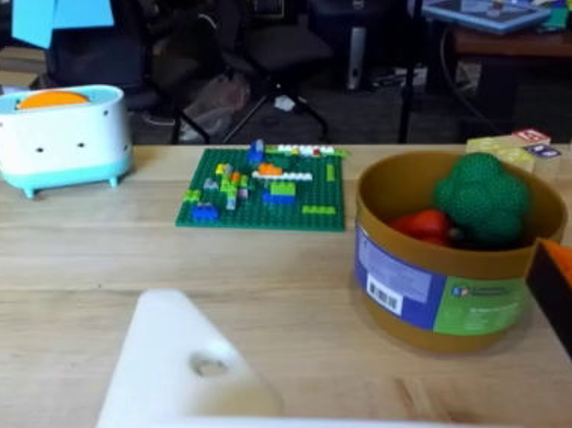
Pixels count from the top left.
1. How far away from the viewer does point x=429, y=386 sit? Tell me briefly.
The z-distance from the camera to point x=429, y=386 is 14.7 inches.
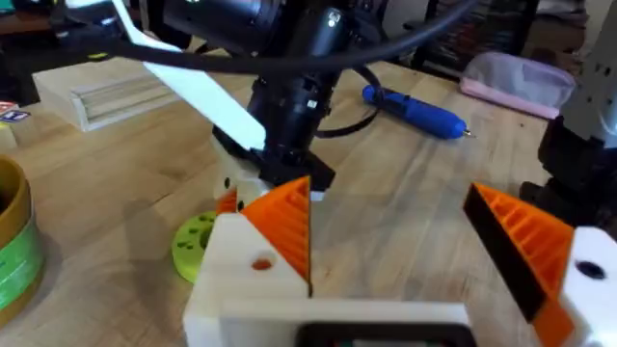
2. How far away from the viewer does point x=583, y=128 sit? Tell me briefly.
The z-distance from the camera to point x=583, y=128 is 14.1 inches.
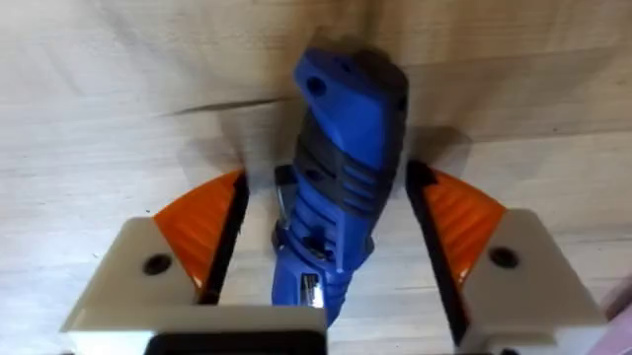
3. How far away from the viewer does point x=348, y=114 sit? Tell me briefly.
The z-distance from the camera to point x=348, y=114 is 6.4 inches.
